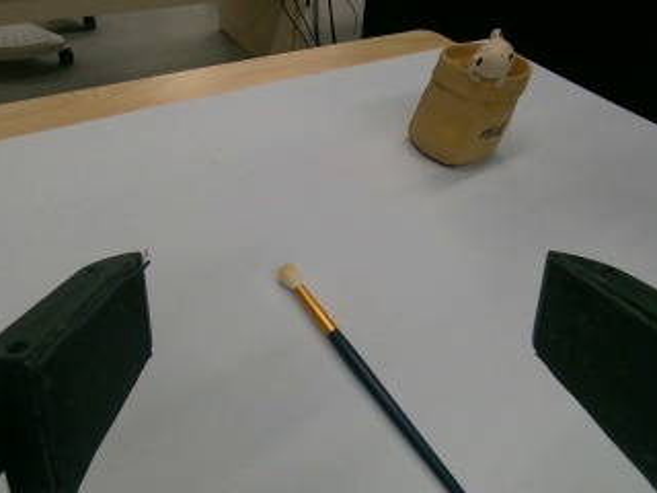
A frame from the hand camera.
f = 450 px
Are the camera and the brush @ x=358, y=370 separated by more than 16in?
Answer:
no
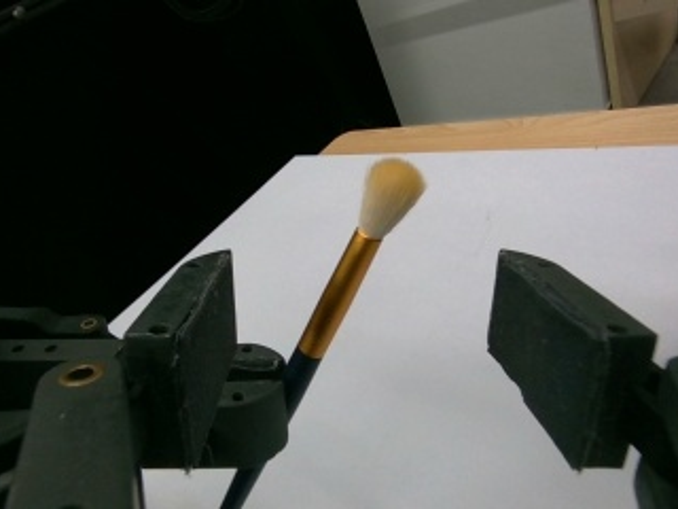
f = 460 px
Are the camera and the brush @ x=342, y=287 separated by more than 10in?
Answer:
no
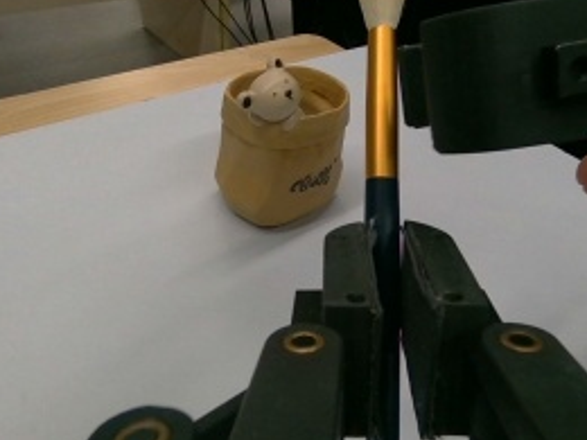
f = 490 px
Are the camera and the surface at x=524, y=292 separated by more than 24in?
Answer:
no
